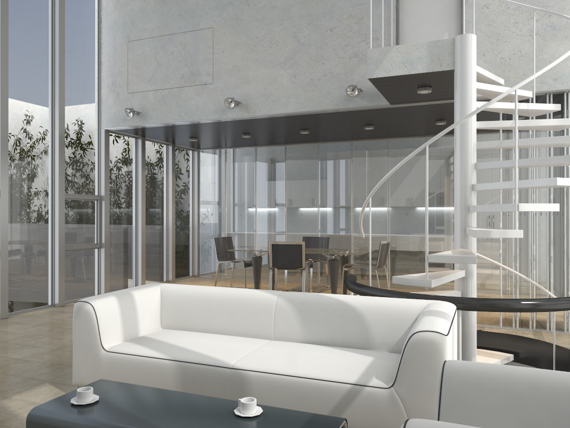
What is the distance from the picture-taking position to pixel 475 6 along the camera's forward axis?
581 centimetres

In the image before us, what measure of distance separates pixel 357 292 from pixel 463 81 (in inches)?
86.8

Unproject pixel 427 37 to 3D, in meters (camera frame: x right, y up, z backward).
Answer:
(1.75, 2.18, -6.08)

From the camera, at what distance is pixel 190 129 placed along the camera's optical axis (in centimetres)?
794

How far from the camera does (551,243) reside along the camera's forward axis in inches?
218

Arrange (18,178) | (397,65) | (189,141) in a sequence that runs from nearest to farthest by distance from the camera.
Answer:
(397,65) < (18,178) < (189,141)

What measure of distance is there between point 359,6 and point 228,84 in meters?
2.07

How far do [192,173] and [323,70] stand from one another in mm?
4771

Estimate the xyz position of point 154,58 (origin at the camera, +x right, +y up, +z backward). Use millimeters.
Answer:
(-1995, 2369, -7545)

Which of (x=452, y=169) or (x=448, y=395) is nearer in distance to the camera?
(x=448, y=395)

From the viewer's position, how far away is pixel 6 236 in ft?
20.7

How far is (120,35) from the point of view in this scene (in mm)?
7792

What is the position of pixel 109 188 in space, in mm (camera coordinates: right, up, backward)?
(-2901, 420, -8179)

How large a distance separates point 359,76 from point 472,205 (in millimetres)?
2585

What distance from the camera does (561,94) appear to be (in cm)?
567

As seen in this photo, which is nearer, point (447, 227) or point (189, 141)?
point (447, 227)

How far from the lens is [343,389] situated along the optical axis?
9.17 ft

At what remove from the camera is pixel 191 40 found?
729 cm

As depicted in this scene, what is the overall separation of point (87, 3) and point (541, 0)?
6420 mm

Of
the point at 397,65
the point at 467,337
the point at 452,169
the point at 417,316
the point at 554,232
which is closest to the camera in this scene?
the point at 417,316

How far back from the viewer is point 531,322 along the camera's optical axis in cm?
561

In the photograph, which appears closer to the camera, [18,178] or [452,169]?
[18,178]

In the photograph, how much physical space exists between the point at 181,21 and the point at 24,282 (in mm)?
4327
